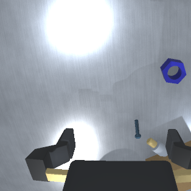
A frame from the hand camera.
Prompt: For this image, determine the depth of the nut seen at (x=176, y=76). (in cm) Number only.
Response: 21.7

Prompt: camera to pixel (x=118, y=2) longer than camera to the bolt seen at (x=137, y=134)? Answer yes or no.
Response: No.

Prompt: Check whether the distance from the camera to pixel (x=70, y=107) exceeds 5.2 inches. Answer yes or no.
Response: Yes.

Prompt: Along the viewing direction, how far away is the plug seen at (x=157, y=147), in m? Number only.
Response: 0.255

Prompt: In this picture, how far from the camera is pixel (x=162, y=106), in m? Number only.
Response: 0.244

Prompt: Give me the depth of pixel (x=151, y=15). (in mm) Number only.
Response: 198

